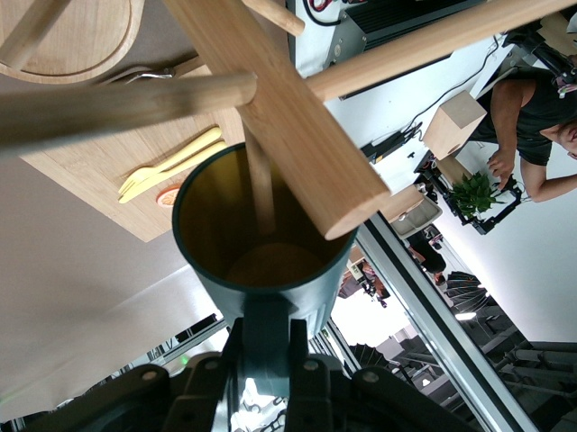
Seen from the camera, the spot at pixel (x=147, y=292) lies at a depth of 36in.
The camera sees the spot at pixel (x=149, y=238) at a depth of 25in.
Of the spot at pixel (x=431, y=286) and the spot at pixel (x=202, y=190), the lower depth value goes to the spot at pixel (x=202, y=190).
The distance separating the spot at pixel (x=147, y=292) and the spot at pixel (x=431, y=286) is roughly 30in.
The spot at pixel (x=274, y=144) appears at a camera distance of 4in.
The spot at pixel (x=407, y=412) lies at roughly 4in from the camera.
Going straight from the spot at pixel (x=407, y=412) to the spot at pixel (x=202, y=190) covers 5in.
